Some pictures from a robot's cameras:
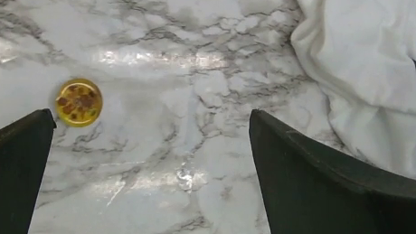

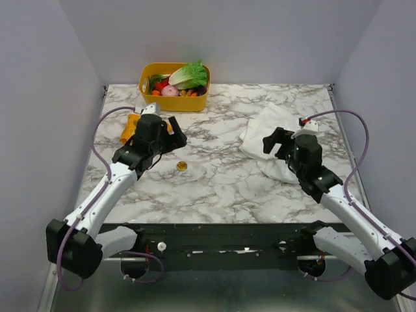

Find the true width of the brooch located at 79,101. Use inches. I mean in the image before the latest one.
1.7
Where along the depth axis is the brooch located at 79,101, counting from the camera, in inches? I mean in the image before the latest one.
12.5
